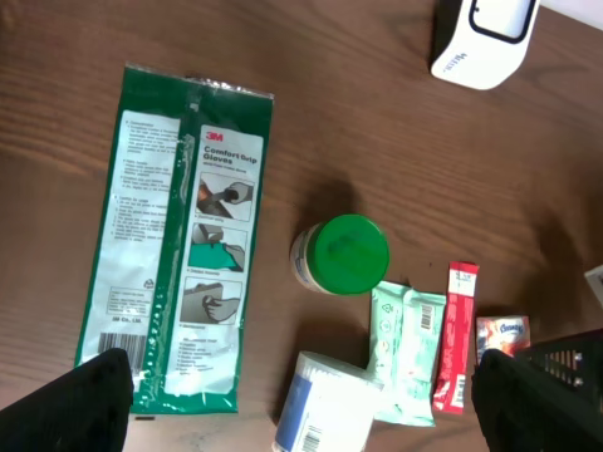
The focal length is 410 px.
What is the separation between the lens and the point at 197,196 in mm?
369

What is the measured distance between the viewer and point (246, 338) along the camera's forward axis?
15.08 inches

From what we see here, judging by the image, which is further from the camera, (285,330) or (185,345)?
(285,330)

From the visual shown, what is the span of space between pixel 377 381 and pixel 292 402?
7.9cm

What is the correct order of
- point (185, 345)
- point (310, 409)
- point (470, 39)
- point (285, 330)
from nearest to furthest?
1. point (310, 409)
2. point (185, 345)
3. point (285, 330)
4. point (470, 39)

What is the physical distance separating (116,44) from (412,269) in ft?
1.212

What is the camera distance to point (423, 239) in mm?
444

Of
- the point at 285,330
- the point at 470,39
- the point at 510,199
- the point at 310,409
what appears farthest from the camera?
the point at 510,199

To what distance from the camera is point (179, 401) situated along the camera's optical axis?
1.134 ft

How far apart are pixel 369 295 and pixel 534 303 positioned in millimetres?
209

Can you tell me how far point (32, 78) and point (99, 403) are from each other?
1.249 ft

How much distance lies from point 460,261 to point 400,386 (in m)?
0.153

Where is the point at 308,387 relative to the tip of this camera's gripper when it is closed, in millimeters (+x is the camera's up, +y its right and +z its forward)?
(-98, 7, 236)

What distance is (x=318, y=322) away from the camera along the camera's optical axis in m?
0.403

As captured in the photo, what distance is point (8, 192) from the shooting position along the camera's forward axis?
344 millimetres

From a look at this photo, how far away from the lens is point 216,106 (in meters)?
0.392

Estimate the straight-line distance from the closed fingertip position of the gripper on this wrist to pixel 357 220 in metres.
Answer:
0.247

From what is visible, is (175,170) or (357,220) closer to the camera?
(357,220)

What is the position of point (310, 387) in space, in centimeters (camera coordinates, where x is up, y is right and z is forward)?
(-13.1, 0.8, 33.1)

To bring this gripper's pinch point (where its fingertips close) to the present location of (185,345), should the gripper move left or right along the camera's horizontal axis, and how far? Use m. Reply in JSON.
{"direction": "left", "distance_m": 0.099}

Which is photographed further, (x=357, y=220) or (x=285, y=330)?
(x=285, y=330)

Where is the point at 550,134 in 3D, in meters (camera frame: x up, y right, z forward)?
(0.114, 0.313, 0.508)

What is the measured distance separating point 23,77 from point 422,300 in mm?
431

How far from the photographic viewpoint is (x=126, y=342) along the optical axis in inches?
13.38

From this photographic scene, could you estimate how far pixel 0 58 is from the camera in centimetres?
35.5

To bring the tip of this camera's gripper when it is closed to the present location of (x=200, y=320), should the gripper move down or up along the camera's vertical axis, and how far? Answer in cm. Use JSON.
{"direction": "down", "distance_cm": 4.9}

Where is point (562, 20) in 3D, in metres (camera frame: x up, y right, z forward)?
(0.273, 0.347, 0.536)
